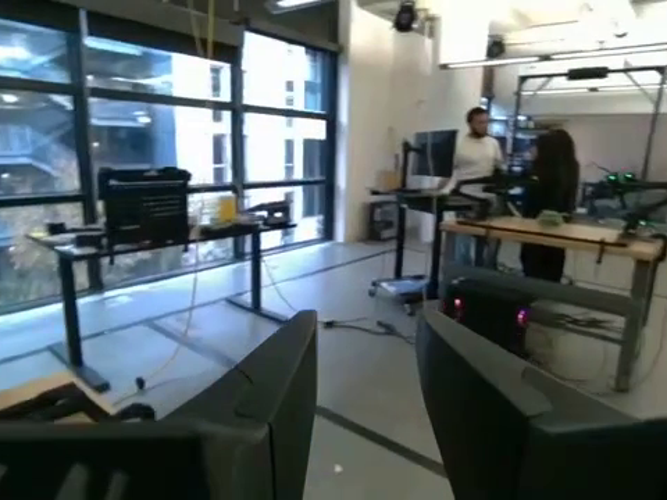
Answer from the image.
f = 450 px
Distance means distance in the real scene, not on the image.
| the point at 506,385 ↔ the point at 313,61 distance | 6.1 m |
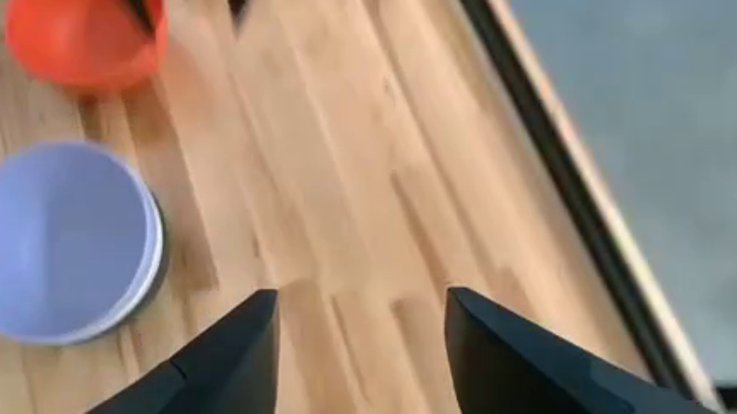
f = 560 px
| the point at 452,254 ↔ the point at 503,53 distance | 0.2 m |
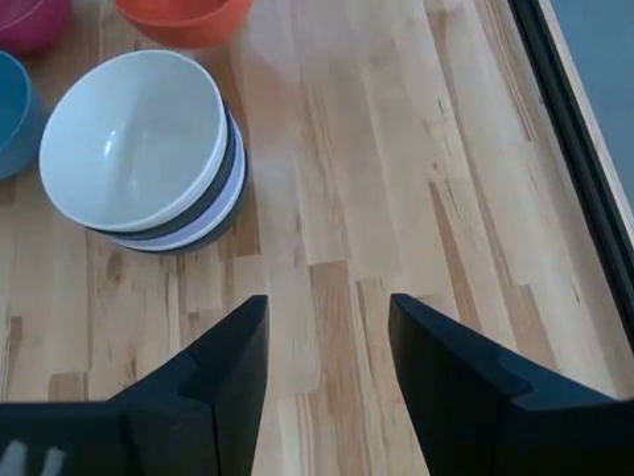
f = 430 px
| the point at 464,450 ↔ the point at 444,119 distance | 0.4 m |
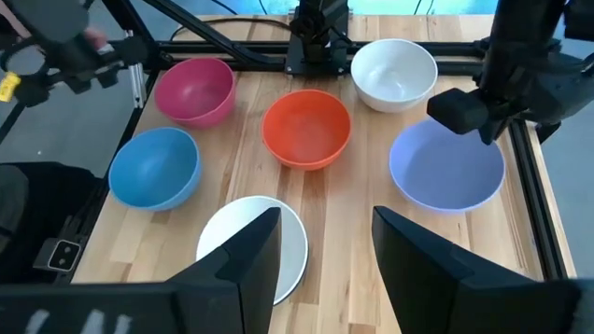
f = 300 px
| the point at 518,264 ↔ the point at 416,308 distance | 0.5 m |
